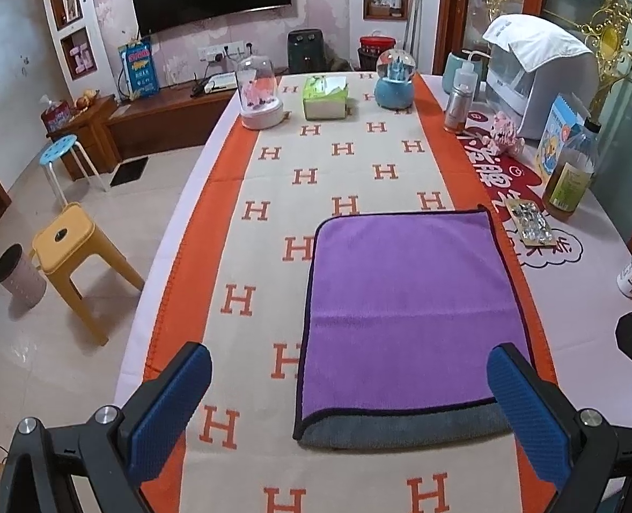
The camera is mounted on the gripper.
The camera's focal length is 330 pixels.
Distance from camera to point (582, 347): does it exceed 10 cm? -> yes
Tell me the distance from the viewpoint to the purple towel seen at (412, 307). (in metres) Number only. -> 0.406
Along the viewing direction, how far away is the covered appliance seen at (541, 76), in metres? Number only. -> 0.504
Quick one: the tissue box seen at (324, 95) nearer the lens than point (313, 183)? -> no
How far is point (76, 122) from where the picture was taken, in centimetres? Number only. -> 171.5
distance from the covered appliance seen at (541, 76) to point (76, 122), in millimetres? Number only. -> 2542
